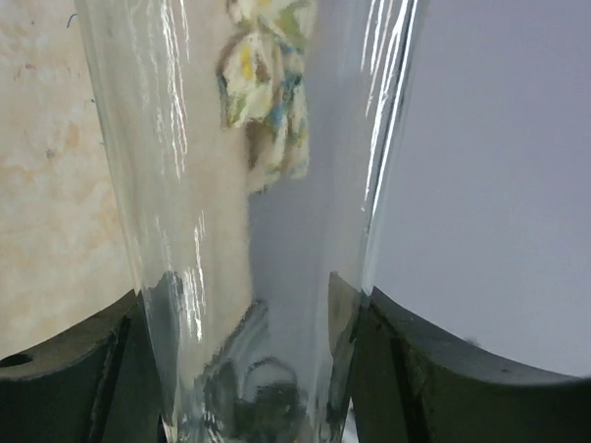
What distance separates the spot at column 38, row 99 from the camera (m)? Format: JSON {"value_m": 0.264}
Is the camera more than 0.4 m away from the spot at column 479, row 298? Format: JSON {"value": true}
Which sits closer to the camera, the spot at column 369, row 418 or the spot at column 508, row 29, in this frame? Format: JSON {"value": "spot at column 369, row 418"}
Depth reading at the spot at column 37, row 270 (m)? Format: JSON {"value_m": 0.268}
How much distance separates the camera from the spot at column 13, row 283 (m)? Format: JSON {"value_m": 0.248}
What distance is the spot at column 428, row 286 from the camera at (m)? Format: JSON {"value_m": 0.765}
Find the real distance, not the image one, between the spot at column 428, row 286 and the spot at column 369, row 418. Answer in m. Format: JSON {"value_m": 0.700}
